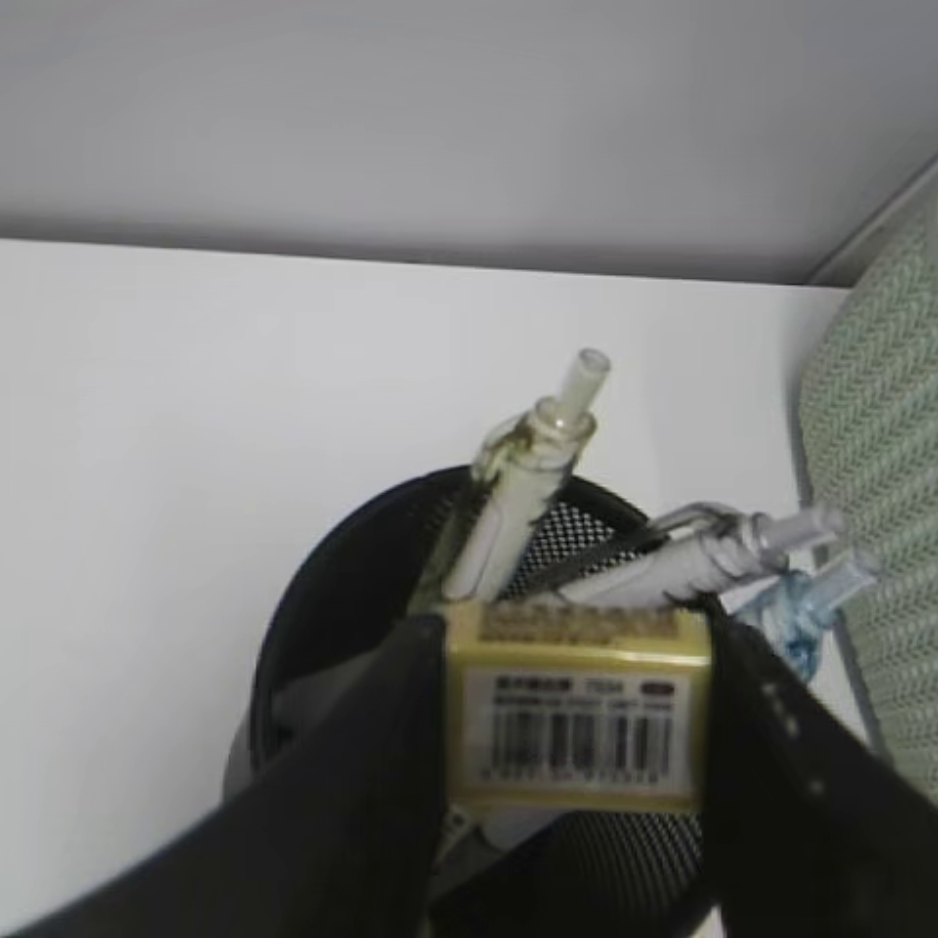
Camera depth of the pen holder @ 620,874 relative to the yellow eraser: farther.
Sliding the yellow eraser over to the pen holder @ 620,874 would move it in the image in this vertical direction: down.
